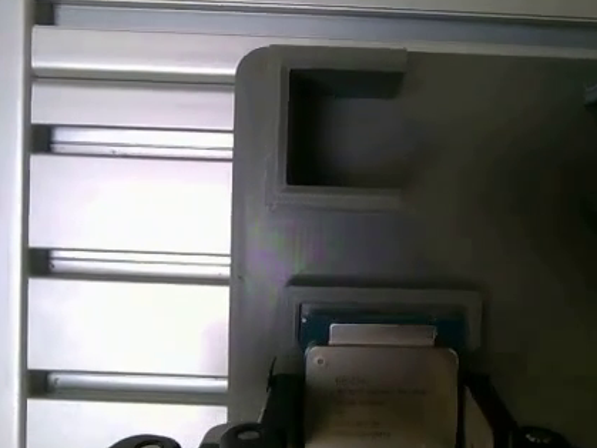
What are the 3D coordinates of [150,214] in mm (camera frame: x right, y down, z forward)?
(-47, -3, 184)

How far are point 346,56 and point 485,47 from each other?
0.064m

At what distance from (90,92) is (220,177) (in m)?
0.049

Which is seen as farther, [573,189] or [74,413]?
[74,413]

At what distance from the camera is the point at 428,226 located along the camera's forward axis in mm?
171

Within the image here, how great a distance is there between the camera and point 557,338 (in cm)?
17.1

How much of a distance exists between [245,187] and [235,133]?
0.017 m

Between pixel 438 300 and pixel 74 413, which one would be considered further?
pixel 74 413

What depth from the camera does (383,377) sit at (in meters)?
0.153

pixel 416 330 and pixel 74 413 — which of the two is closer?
pixel 416 330

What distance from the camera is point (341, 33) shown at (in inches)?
6.99

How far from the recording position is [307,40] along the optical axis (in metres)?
0.178

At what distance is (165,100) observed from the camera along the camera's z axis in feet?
0.597

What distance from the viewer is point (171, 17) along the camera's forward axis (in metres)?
0.181

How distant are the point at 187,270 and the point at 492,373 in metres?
0.102

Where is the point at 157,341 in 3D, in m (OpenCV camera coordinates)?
(-0.046, 0.038, 0.187)

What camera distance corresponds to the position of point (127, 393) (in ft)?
0.621

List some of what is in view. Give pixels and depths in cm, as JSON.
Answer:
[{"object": "cpu", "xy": [379, 423], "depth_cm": 15.3}]
